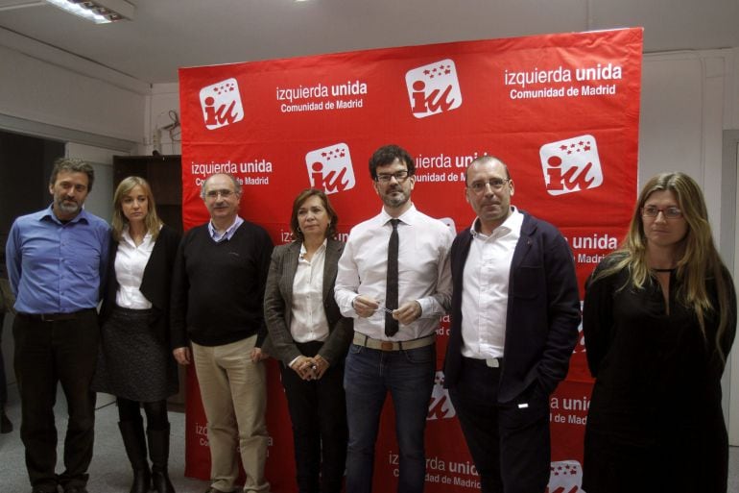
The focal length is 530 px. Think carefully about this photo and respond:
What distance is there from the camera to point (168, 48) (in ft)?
13.0

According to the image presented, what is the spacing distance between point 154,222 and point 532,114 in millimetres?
1980

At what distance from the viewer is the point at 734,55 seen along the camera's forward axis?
12.0 feet

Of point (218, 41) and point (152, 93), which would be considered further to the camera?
point (152, 93)

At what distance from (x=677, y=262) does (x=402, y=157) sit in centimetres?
107

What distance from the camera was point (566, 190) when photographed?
2457 millimetres

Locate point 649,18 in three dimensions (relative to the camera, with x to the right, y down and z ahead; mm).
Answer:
(1702, -1384, 3248)

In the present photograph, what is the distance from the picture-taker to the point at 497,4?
3.09m

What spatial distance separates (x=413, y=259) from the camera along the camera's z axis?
7.22ft

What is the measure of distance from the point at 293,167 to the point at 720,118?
299cm

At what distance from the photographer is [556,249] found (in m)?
1.89

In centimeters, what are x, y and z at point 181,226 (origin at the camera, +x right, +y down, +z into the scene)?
(-168, -18, 479)

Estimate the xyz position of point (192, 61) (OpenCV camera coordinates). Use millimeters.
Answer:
(-1421, -1487, 4285)

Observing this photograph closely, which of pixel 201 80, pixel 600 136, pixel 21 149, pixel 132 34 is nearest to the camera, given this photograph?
pixel 600 136

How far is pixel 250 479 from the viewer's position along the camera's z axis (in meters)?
2.78

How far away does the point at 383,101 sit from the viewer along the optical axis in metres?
2.72

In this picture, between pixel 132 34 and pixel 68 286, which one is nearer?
pixel 68 286

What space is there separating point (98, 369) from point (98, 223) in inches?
30.1

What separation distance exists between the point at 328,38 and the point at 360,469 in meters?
2.85

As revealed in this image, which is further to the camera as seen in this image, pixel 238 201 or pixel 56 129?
pixel 56 129

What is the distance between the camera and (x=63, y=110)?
4211 mm

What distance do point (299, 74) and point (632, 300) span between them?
6.65 ft

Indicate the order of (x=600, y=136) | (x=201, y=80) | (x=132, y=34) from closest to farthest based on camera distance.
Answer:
(x=600, y=136), (x=201, y=80), (x=132, y=34)
